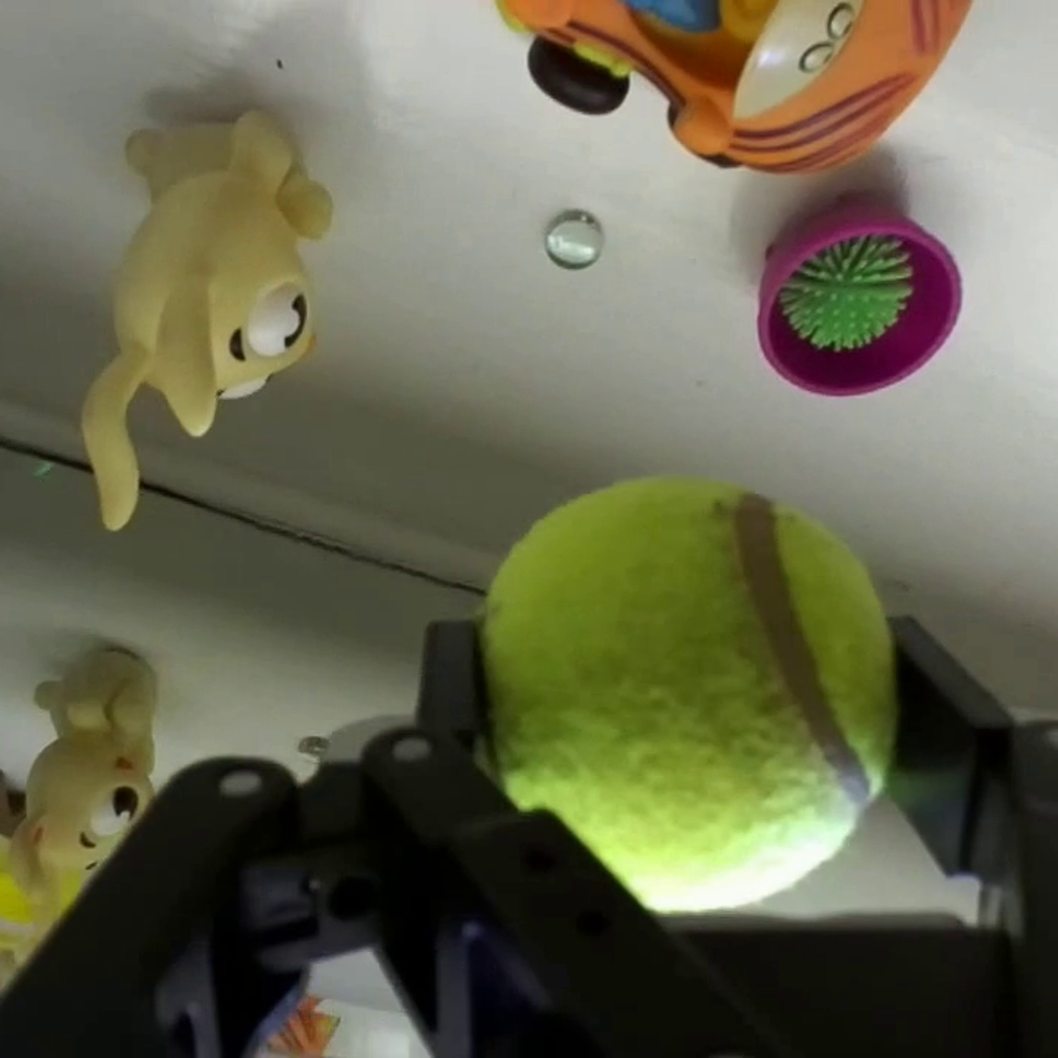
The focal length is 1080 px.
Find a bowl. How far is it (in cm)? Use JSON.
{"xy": [877, 369], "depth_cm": 34.4}
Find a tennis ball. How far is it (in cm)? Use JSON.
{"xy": [664, 720], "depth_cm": 13.1}
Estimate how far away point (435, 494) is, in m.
0.438
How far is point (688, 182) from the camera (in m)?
0.339
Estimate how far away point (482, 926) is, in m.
0.091
